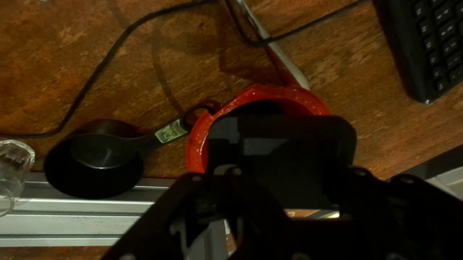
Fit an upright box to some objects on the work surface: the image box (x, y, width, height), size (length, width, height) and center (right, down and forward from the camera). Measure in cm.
1. black measuring cup: [44, 105, 172, 94], [16.5, 7.7, 3.9], [-10.4, 0.7, 26.1] cm

